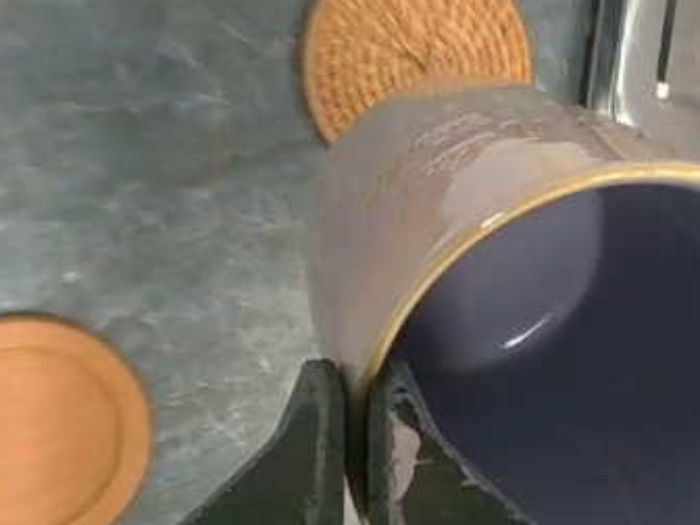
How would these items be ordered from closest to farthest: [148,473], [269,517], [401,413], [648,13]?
1. [269,517]
2. [401,413]
3. [148,473]
4. [648,13]

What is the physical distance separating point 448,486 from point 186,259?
26.1 centimetres

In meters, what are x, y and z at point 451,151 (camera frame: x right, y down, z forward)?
(0.017, -0.019, 0.152)

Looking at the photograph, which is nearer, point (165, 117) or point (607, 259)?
point (607, 259)

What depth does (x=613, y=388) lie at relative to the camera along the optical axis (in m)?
0.190

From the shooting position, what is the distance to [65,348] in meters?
0.323

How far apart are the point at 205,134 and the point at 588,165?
9.14 inches

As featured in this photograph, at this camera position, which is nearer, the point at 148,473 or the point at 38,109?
the point at 38,109

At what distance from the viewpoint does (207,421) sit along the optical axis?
350 millimetres

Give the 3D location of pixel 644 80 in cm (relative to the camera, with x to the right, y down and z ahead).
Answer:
(13.2, -8.2, 40.0)

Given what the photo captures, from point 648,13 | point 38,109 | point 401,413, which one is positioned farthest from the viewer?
point 648,13

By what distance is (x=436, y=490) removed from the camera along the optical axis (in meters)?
0.090

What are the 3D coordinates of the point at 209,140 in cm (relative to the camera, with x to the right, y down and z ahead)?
(-5.2, -4.6, 33.9)

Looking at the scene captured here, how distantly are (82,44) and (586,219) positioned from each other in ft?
0.655

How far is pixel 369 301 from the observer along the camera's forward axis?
0.134m

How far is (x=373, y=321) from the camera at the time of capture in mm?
129

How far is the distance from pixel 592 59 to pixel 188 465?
0.787 feet

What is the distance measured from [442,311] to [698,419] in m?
0.063

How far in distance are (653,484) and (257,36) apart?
0.233 meters

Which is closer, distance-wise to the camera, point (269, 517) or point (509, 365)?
point (269, 517)

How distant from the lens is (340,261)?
15.9 cm

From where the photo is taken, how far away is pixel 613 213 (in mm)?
203

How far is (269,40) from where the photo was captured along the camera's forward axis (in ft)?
1.124
